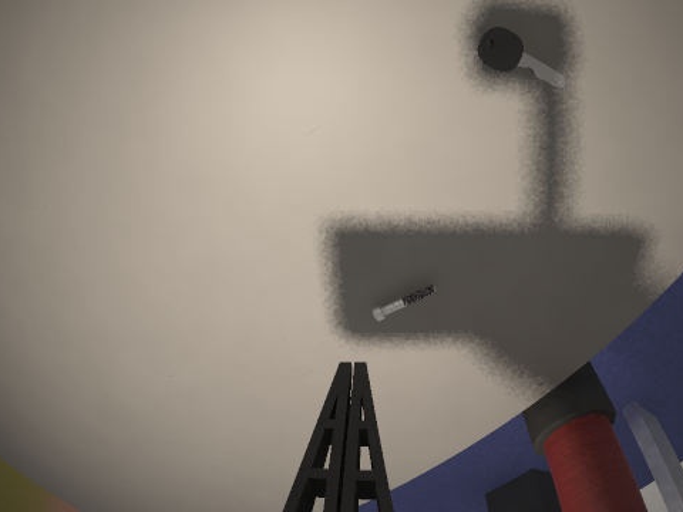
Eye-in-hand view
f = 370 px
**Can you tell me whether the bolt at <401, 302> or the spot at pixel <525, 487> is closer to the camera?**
The nearer one is the bolt at <401, 302>.

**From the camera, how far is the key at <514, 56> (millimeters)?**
About 148 millimeters from the camera.

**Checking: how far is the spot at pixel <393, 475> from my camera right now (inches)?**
Maybe 14 inches.

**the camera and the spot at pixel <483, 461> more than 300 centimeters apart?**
no

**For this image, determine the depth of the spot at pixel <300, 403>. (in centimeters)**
Around 29 centimeters.

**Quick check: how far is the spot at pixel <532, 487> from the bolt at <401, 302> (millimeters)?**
2677 millimeters or so.

